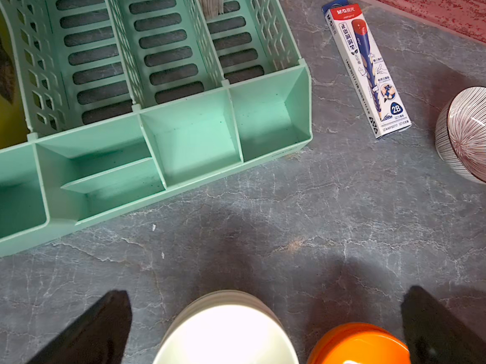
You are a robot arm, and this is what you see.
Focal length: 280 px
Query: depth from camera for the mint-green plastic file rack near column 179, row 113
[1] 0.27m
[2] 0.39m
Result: 1
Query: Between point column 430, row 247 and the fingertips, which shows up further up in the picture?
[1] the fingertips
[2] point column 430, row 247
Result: 2
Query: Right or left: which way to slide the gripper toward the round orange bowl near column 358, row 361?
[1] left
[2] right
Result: 2
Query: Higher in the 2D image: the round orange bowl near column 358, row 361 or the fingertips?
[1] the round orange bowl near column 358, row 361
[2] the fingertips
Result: 2
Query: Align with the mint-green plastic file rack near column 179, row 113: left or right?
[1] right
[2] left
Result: 2
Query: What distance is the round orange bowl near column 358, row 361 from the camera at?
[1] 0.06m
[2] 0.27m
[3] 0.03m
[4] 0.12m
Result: 2
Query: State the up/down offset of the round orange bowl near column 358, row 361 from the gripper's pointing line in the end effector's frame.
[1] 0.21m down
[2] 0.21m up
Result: 1
